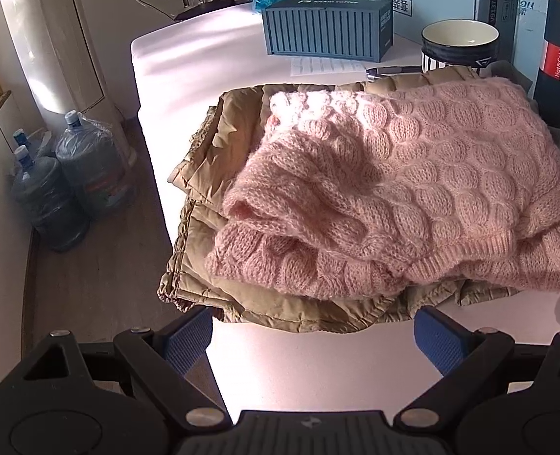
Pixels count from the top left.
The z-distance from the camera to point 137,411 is 6.0 centimeters.
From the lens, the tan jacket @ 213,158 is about 27.7 centimeters away.
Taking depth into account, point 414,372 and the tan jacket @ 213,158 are 20.8 centimeters apart.
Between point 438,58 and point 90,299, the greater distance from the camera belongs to point 90,299.
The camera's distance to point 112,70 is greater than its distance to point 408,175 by 145.8 centimeters.
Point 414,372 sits 20.4 centimeters from the camera.
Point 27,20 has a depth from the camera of 108.0 centimeters.
